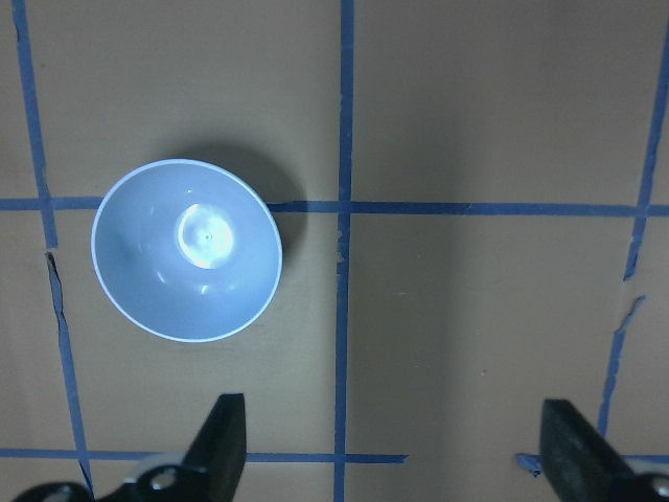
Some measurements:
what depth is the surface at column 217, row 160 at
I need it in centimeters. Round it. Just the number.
38

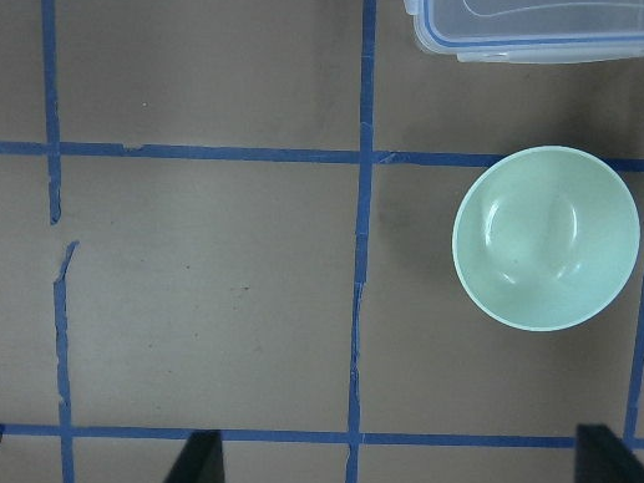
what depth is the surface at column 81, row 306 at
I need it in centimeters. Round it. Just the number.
49

